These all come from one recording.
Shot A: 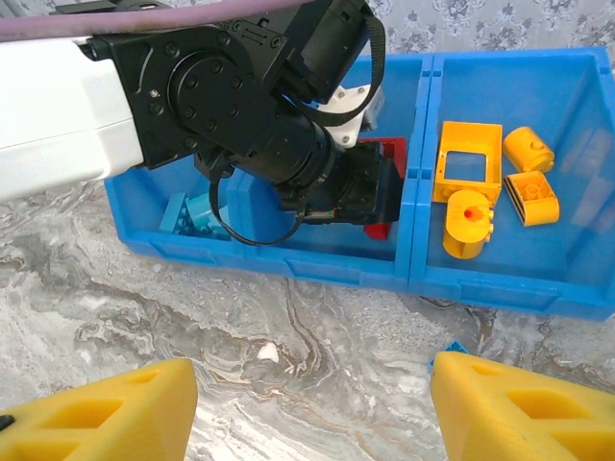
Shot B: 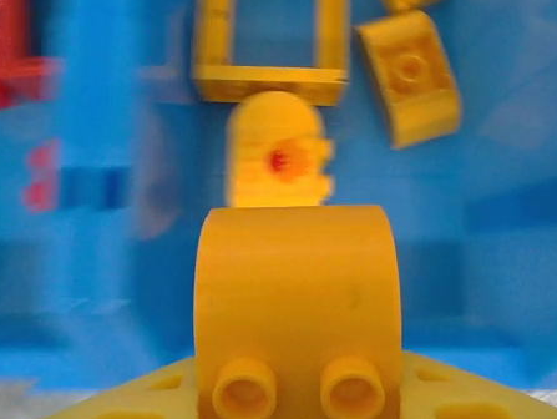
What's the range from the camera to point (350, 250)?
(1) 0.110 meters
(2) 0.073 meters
2
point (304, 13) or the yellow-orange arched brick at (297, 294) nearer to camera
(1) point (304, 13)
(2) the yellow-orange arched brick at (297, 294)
2
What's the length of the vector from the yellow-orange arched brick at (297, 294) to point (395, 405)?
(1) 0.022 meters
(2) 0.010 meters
1
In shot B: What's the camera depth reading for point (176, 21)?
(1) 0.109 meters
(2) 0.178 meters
2
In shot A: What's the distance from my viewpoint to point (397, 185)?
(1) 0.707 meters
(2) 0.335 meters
2
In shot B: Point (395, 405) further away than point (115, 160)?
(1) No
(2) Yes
1
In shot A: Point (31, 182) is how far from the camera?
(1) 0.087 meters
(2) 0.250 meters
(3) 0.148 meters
3
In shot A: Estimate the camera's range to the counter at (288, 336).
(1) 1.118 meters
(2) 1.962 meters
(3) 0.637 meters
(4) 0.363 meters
4
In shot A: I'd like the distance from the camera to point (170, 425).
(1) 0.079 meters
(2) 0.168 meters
1
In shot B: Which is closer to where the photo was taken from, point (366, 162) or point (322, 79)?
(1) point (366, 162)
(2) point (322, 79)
2
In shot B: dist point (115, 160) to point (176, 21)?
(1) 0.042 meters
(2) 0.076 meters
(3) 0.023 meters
2
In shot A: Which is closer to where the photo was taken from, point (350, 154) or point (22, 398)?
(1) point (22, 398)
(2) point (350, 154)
2
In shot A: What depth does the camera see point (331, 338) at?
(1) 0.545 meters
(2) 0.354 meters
2
